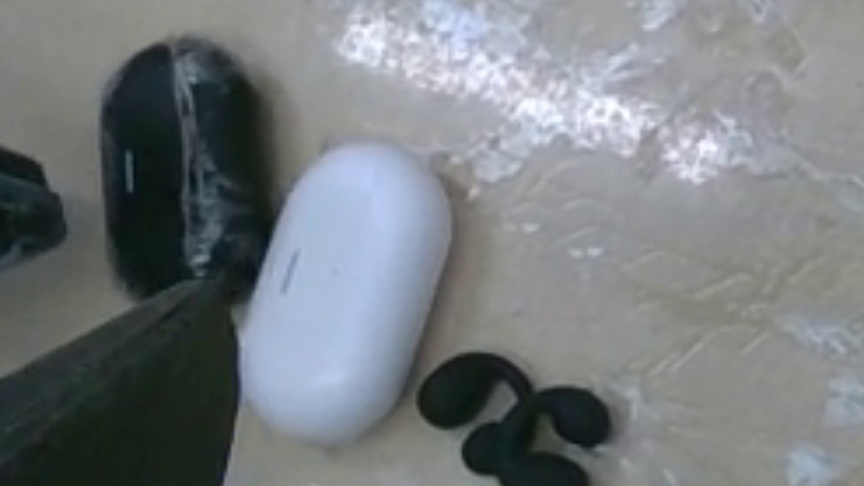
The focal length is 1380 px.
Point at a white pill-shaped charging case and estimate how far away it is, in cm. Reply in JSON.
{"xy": [365, 229], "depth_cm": 29.7}
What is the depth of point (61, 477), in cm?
10.3
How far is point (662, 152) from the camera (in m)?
0.31
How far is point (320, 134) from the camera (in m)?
0.33
